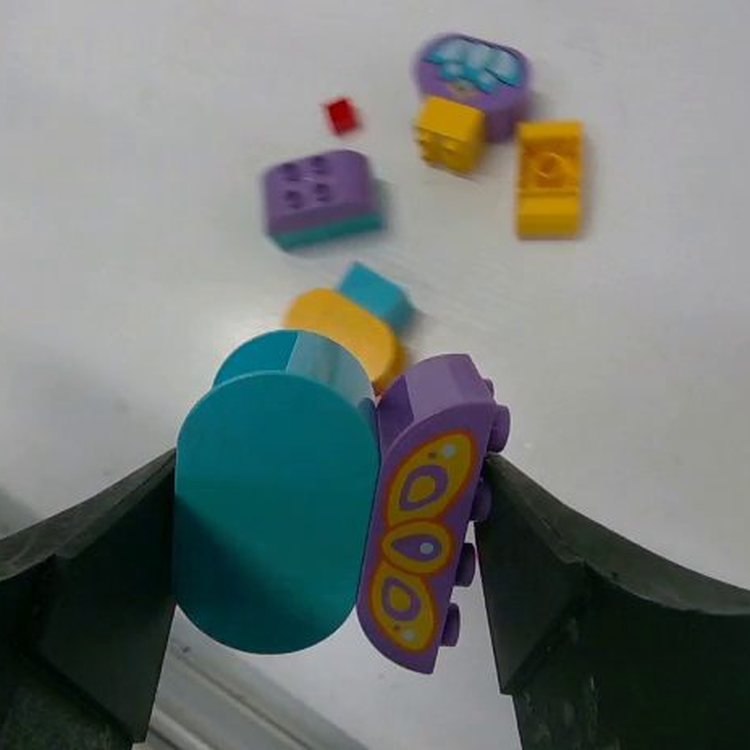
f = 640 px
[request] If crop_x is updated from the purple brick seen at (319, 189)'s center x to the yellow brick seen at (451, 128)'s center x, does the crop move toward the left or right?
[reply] Right
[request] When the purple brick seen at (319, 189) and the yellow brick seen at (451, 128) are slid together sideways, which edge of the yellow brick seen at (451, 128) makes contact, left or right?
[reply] Left
